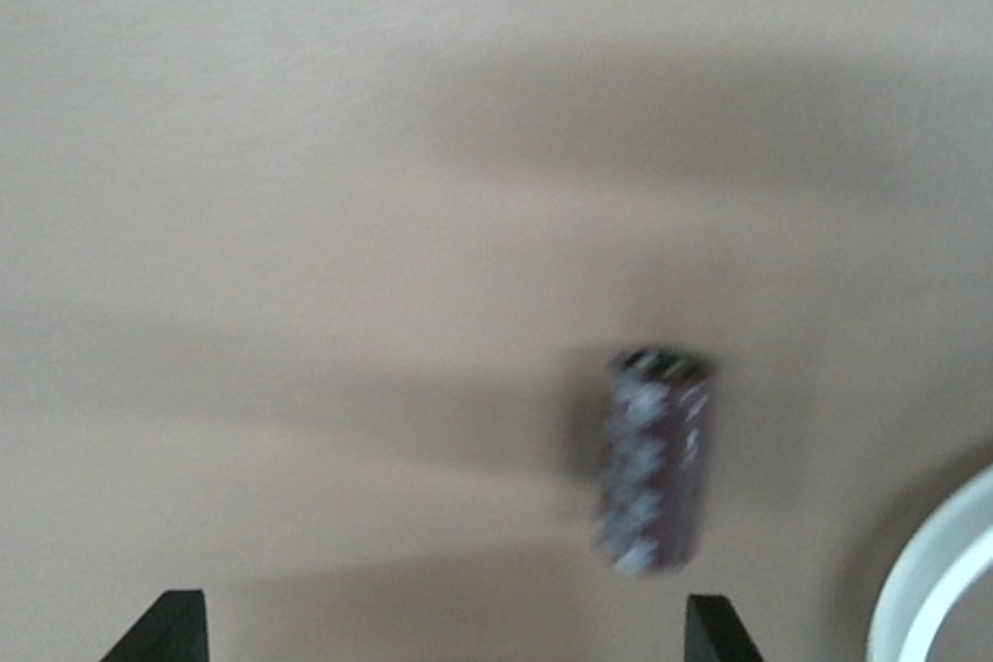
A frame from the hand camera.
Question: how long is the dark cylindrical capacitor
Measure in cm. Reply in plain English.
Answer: About 6.8 cm, I think.

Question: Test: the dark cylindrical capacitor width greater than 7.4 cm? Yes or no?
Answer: No

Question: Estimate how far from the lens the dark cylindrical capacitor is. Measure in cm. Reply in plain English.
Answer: That's 24.0 cm.

